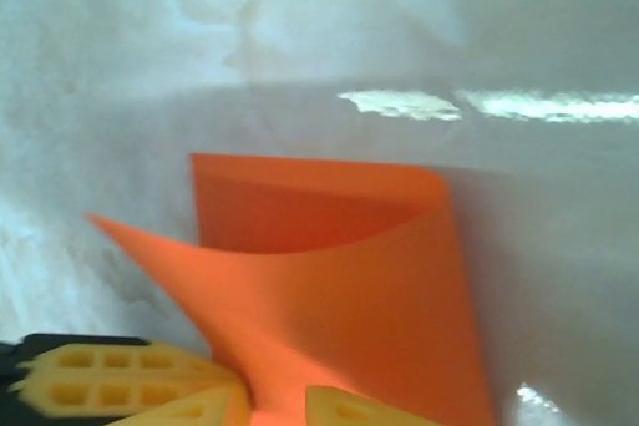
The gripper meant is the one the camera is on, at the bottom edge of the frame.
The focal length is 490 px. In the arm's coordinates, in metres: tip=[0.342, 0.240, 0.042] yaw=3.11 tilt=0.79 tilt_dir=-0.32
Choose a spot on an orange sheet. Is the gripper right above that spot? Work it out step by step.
Orange sheet: pixel (375, 277)
Spot straight below the gripper: (338, 366)
Offset right in the image ≈ 0.007 m
Offset up in the image ≈ 0.023 m
Image right, in the arm's axes = (cos(yaw), sin(yaw)) = (cos(3.11), sin(3.11)) = (-1.000, 0.032)
Image up, in the arm's axes = (-sin(yaw), cos(yaw)) = (-0.032, -1.000)
Move = offset right × image right + offset up × image up = 0.007 × (-1.000, 0.032) + 0.023 × (-0.032, -1.000) = (-0.008, -0.023) m
Goal = tip + move = (0.342, 0.240) + (-0.008, -0.023) = (0.334, 0.217) m
Length of the move = √((-0.008)² + (-0.023)²) = 0.024 m
Lined up (within 0.02 m)? 0.024 ≥ 0.02, so no
